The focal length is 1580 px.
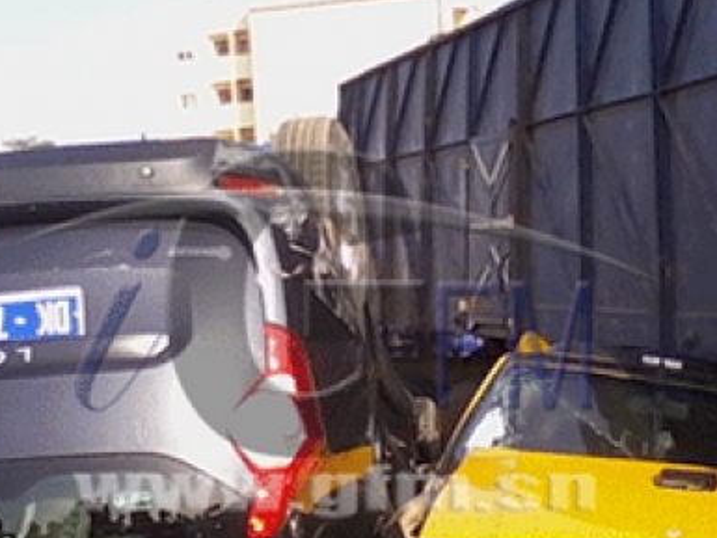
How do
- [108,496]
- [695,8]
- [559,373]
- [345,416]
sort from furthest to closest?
[695,8] → [559,373] → [345,416] → [108,496]

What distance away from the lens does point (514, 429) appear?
19.2ft

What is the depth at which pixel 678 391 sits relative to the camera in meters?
6.20

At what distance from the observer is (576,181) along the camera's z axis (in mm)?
9715

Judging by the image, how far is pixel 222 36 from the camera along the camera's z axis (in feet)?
257

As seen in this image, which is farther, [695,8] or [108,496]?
[695,8]

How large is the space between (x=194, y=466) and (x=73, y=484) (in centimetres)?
32

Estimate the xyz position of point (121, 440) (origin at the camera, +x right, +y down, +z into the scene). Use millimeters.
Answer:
(-621, 451, 4150)

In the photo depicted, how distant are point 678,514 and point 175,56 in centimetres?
7383

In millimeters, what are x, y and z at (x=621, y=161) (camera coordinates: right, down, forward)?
(1488, -610, 8956)

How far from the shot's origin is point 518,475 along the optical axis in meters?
5.37

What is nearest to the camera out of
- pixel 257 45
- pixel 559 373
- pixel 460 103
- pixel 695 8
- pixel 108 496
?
pixel 108 496

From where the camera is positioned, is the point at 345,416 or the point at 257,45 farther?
the point at 257,45

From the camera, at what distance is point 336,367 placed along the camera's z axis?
4.95 metres

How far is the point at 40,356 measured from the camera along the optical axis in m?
4.23

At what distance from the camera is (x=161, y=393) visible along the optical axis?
420cm

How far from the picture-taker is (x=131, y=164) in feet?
14.4

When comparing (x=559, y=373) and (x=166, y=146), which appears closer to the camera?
(x=166, y=146)

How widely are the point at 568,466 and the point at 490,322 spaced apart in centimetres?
634

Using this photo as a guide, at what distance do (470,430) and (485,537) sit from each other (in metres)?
1.11

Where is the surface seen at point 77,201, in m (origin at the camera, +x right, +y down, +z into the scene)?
(-0.77, -0.18, 4.36)

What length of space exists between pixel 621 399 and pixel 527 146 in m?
4.83

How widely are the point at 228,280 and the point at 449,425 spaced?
421 cm
